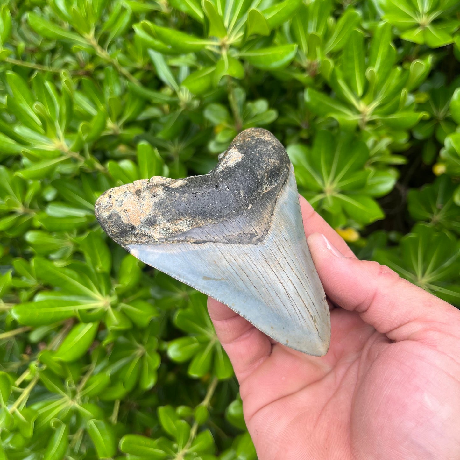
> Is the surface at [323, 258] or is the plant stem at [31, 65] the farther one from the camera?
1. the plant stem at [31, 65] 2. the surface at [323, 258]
1. the plant stem at [31, 65]
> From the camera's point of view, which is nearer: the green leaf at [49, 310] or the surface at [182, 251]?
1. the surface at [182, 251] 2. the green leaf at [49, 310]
1. the surface at [182, 251]
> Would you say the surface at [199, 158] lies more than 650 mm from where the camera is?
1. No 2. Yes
1. No
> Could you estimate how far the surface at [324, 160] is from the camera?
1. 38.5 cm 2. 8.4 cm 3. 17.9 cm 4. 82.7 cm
1. 38.5 cm
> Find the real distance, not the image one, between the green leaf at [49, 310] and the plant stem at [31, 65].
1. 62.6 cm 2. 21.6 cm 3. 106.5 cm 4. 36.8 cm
2. 21.6 cm
